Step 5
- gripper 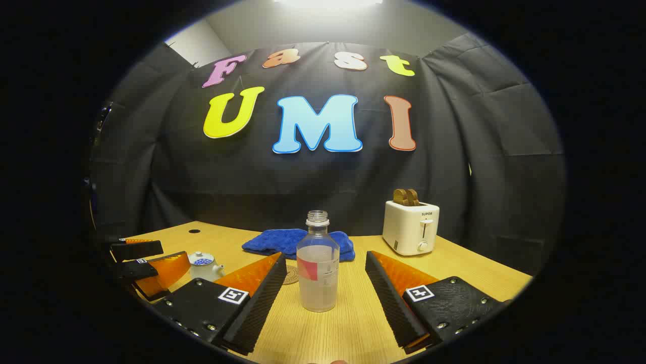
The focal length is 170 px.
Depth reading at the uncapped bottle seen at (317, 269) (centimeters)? roughly 18.3 centimeters
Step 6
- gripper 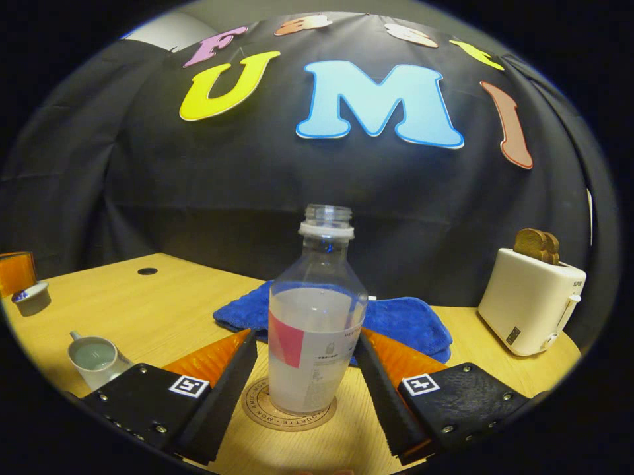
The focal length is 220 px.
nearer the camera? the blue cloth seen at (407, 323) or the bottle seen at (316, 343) the bottle
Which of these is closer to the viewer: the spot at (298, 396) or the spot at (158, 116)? the spot at (298, 396)
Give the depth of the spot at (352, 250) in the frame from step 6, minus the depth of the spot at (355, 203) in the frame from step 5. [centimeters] -19.9 centimeters
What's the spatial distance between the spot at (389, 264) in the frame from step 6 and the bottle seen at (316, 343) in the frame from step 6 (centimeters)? roughly 34.6 centimeters
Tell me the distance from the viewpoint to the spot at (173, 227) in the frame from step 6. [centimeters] roughly 53.0 centimeters
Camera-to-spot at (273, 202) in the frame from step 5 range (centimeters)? roughly 63.8 centimeters
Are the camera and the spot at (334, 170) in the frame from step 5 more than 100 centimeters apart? no
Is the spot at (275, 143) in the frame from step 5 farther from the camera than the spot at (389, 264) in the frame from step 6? yes
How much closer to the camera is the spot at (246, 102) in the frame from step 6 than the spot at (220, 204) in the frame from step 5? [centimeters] 22.3 centimeters
